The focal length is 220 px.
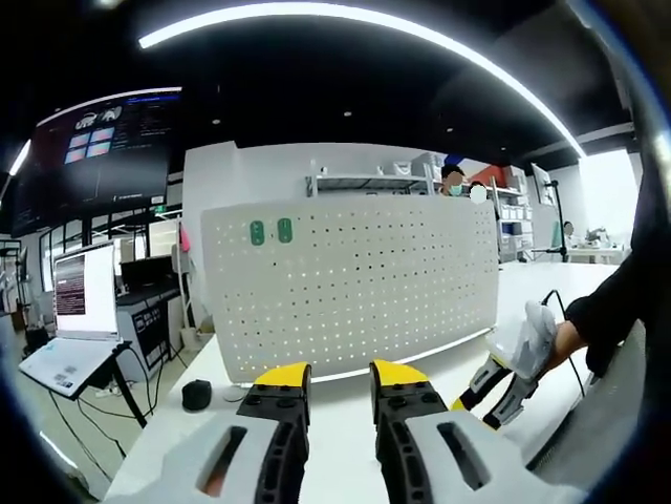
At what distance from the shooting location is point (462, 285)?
48.2 cm

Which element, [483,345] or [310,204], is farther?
[483,345]

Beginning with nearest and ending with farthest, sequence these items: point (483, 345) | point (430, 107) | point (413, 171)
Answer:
point (483, 345) < point (430, 107) < point (413, 171)

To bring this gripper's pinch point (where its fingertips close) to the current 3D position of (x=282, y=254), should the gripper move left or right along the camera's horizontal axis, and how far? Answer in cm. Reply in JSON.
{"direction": "left", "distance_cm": 9.9}

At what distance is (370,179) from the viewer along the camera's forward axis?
2513 mm

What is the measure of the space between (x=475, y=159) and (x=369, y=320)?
15.118ft

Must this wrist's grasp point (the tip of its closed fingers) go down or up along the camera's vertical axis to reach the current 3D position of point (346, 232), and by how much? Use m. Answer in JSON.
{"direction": "up", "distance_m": 0.099}

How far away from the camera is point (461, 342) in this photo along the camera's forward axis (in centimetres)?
48.8

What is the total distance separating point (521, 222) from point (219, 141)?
5.636 m

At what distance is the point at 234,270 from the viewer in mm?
381

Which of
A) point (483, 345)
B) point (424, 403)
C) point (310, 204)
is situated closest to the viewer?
point (424, 403)

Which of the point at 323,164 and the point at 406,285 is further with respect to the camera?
the point at 323,164

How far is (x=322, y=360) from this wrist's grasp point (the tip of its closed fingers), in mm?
335

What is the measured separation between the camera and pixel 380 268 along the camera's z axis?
1.427ft

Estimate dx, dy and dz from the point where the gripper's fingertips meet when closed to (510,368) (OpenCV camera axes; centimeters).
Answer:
(17.5, 5.9, 2.7)

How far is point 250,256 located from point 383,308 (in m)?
0.280

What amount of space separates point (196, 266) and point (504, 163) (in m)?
6.046

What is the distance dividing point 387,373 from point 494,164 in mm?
5403

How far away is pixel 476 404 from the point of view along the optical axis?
0.205 meters

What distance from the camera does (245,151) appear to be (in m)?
2.682

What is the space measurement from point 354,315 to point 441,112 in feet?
10.153

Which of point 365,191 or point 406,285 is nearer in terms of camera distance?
point 406,285

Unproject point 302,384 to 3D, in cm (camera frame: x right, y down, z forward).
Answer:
(-1.5, 5.4, 8.3)

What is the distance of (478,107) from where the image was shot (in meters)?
2.041

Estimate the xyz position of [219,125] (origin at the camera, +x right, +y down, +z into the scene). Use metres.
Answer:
(-1.479, -1.654, 2.119)

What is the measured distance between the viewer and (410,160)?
3321mm

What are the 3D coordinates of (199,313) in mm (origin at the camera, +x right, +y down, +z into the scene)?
(-1712, 681, 2306)
